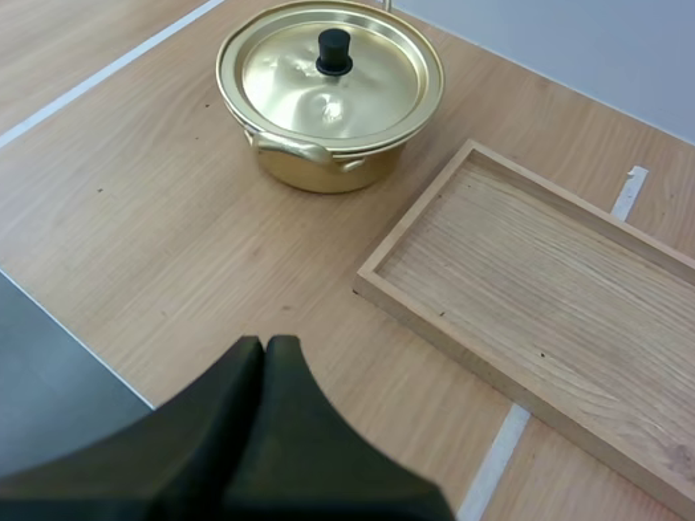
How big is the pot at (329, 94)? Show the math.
True size ≈ 16.7 cm
Edge pixels: (288, 3), (385, 174)
Size in the image = √((385 - 288)² + (174 - 3)²) = 197 px
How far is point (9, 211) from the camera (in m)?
0.389
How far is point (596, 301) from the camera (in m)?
0.356
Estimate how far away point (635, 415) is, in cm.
31.3
